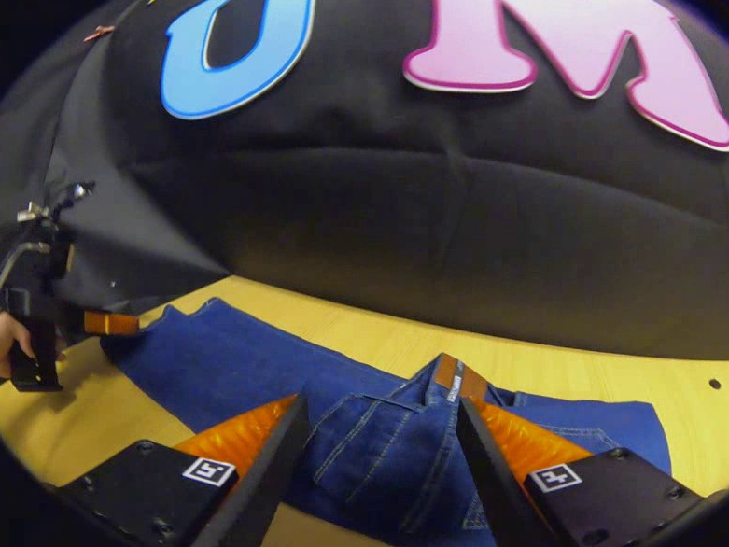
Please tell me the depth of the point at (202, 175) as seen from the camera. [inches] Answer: Roughly 17.5 in.
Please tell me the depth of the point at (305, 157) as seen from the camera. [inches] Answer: Roughly 13.8 in.
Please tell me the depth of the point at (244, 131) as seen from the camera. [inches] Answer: Roughly 14.2 in.
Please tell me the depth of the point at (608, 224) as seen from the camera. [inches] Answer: Roughly 9.2 in.
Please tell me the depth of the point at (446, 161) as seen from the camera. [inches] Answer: Roughly 11.1 in.
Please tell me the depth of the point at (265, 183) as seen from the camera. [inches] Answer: Roughly 15.6 in.
